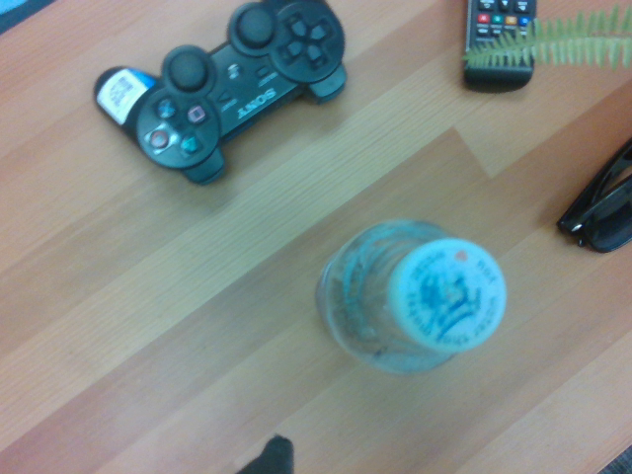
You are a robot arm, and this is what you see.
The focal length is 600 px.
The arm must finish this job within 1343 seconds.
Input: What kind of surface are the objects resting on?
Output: A light wooden surface.
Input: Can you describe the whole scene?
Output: A wooden surface is seen from above, with a clear container with a light blue lid near the middle and a black Sony game controller at the upper left. A black remote control partly covered by a green fern-like leaf is at the top right, and part of a pair of dark glasses shows at the right edge. A small dark shape pokes in at the bottom edge.
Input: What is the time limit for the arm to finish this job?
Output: The arm has a limit of 1343 seconds.
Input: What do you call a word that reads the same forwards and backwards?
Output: A palindrome.
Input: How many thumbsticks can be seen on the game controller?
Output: Two.
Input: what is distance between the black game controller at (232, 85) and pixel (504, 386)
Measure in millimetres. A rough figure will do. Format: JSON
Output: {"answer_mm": 252}
